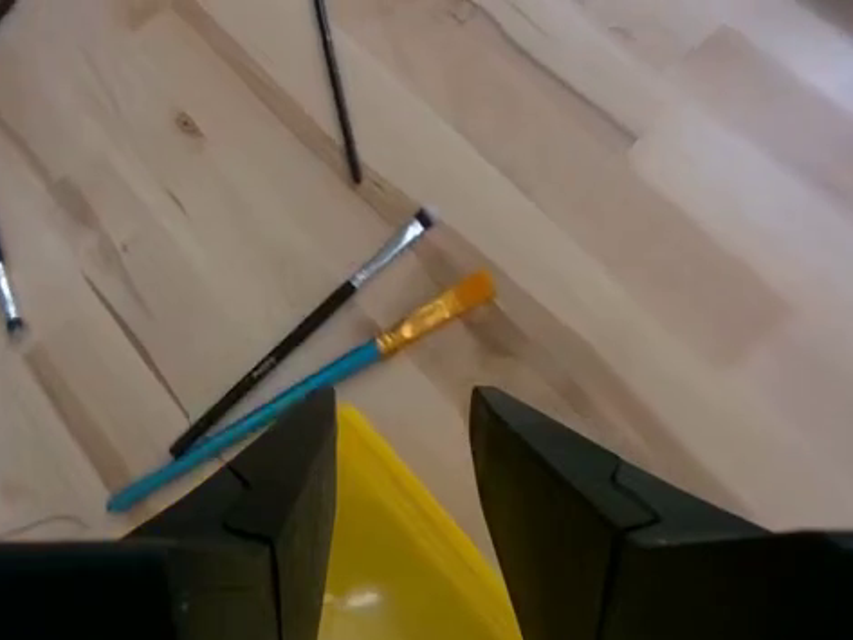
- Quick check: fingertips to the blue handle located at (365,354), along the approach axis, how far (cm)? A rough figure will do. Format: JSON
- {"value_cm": 13}
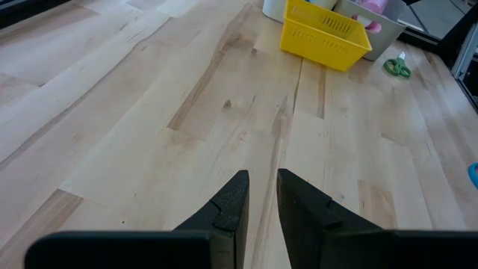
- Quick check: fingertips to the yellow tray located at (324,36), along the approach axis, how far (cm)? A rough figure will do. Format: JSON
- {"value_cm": 32}
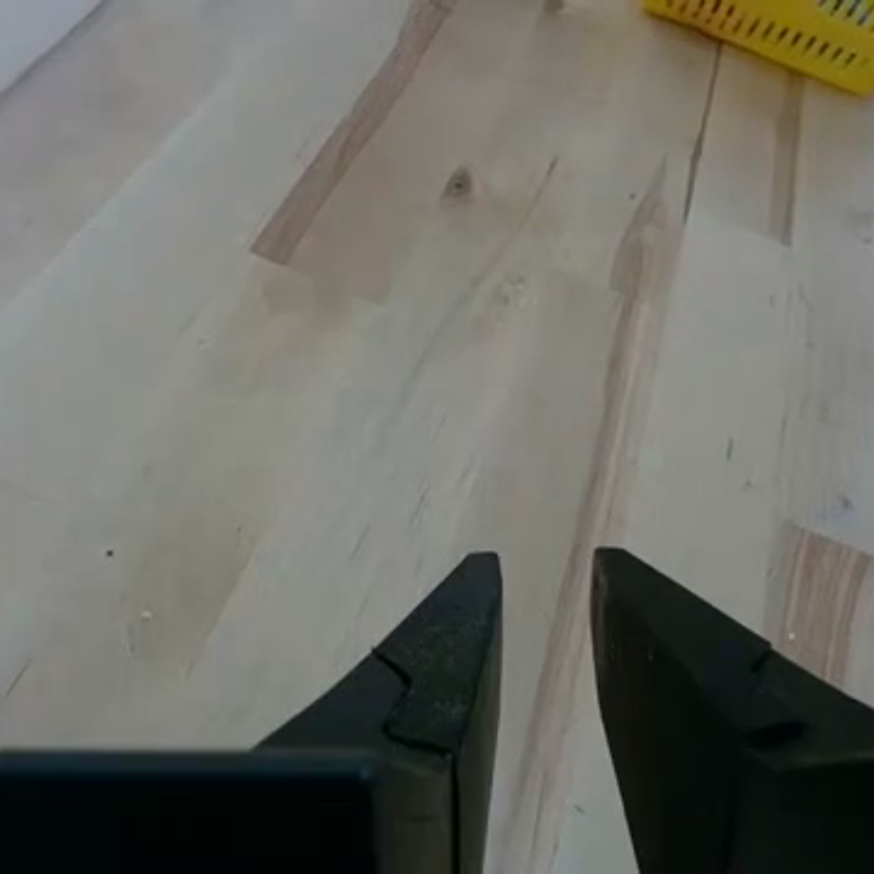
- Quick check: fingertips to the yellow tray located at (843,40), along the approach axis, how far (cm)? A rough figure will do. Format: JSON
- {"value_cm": 32}
